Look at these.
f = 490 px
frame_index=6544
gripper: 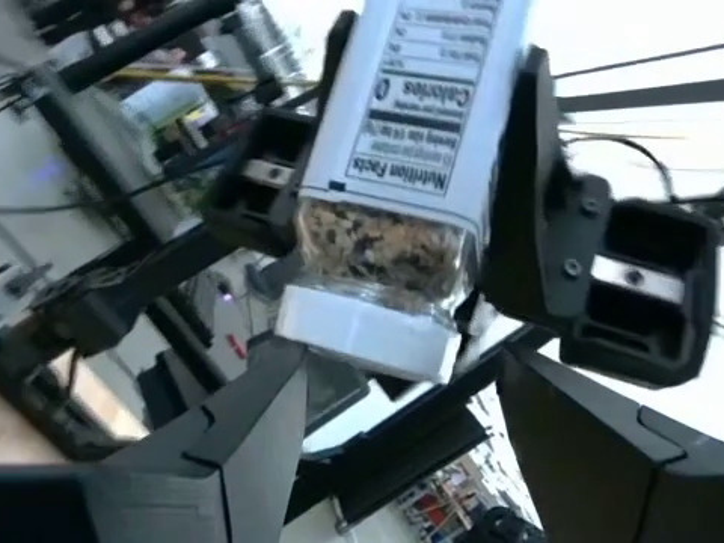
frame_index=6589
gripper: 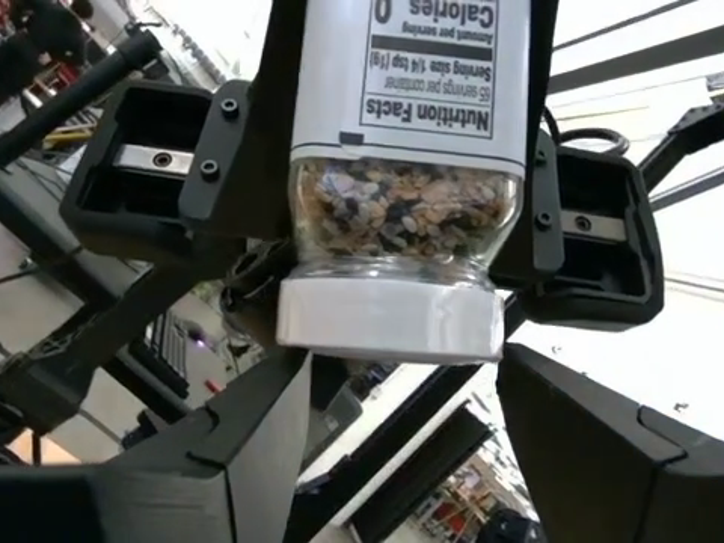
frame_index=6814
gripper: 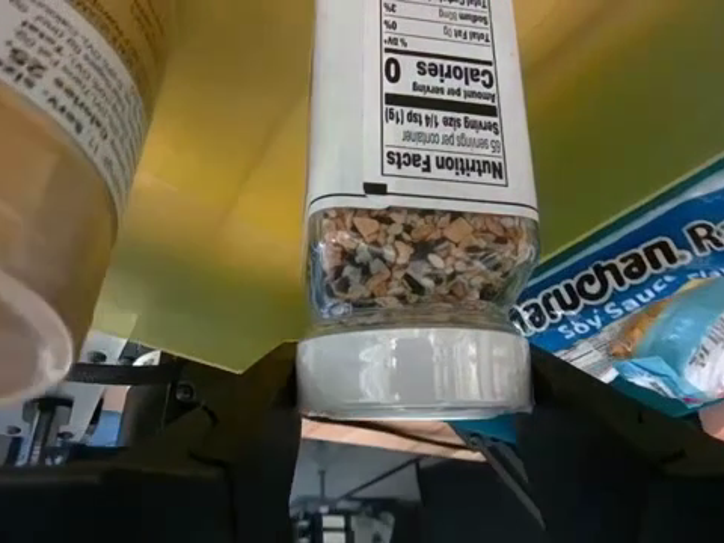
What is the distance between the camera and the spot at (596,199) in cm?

14.0 cm

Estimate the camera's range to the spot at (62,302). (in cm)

7.3 cm

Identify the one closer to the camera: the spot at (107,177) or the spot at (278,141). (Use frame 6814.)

the spot at (107,177)

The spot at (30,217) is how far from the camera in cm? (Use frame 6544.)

265.3 cm

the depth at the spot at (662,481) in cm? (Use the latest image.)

5.8 cm

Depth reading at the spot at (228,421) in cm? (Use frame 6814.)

6.8 cm

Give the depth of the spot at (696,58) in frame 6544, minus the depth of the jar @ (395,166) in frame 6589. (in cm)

133.8 cm

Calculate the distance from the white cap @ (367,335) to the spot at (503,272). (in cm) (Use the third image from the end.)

5.4 cm

